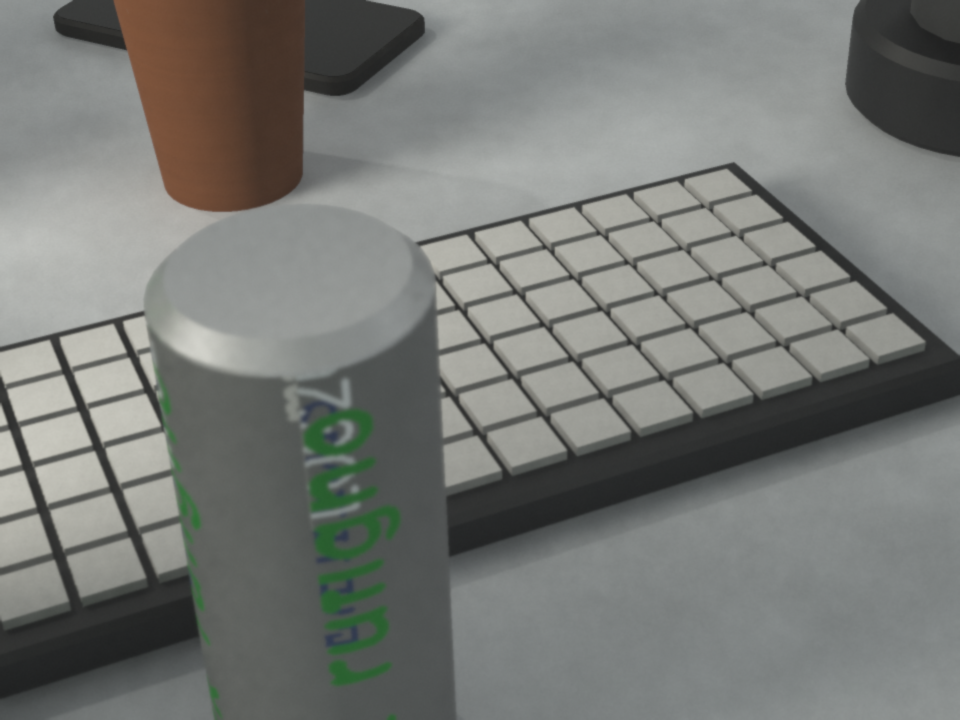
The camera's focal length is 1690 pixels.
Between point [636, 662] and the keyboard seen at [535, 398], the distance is 9 centimetres.
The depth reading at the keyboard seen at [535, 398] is 47 centimetres.
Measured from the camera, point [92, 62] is 68 centimetres away.
